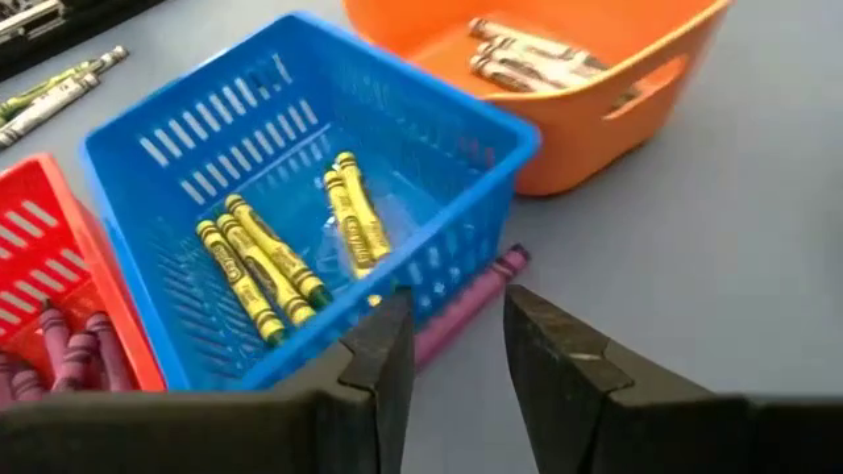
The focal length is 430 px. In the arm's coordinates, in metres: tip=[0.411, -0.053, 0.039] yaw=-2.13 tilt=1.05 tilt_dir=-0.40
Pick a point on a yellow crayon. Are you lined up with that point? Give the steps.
Yellow crayon: pixel (256, 304)
Going straight down, the gripper lands at: (486, 370)
Gap right in the image ≈ -0.084 m
Gap up in the image ≈ 0.029 m
Image right, in the arm's axes = (cos(yaw), sin(yaw)) = (cos(-2.13), sin(-2.13)) = (-0.531, -0.848)
Image up, in the arm's axes = (-sin(yaw), cos(yaw)) = (0.848, -0.531)
Move = gap right × image right + gap up × image up = -0.084 × (-0.531, -0.848) + 0.029 × (0.848, -0.531) = (0.069, 0.056) m
Target = tip + move = (0.411, -0.053) + (0.069, 0.056) = (0.480, 0.003) m
Length of the move = √(0.069² + 0.056²) = 0.089 m
Lined up (within 0.02 m)? 0.089 ≥ 0.02, so no
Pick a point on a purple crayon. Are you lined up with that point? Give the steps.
Purple crayon: pixel (484, 289)
Going straight down, the gripper lands at: (486, 370)
Gap right in the image ≈ 0.003 m
Gap up in the image ≈ 0.025 m
Image right, in the arm's axes = (cos(yaw), sin(yaw)) = (cos(-2.13), sin(-2.13)) = (-0.531, -0.848)
Image up, in the arm's axes = (-sin(yaw), cos(yaw)) = (0.848, -0.531)
Move = gap right × image right + gap up × image up = 0.003 × (-0.531, -0.848) + 0.025 × (0.848, -0.531) = (0.020, -0.016) m
Target = tip + move = (0.411, -0.053) + (0.020, -0.016) = (0.431, -0.069) m
Length of the move = √(0.020² + (-0.016)²) = 0.026 m
Lined up (within 0.02 m)? 0.026 ≥ 0.02, so no
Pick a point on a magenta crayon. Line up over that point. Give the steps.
Magenta crayon: pixel (81, 353)
Going straight down, the gripper lands at: (486, 370)
Gap right in the image ≈ -0.158 m
Gap up in the image ≈ 0.015 m
Image right, in the arm's axes = (cos(yaw), sin(yaw)) = (cos(-2.13), sin(-2.13)) = (-0.531, -0.848)
Image up, in the arm's axes = (-sin(yaw), cos(yaw)) = (0.848, -0.531)
Move = gap right × image right + gap up × image up = -0.158 × (-0.531, -0.848) + 0.015 × (0.848, -0.531) = (0.097, 0.126) m
Target = tip + move = (0.411, -0.053) + (0.097, 0.126) = (0.508, 0.073) m
Length of the move = √(0.097² + 0.126²) = 0.159 m
Lined up before the move (within 0.02 m)? 0.159 ≥ 0.02, so no
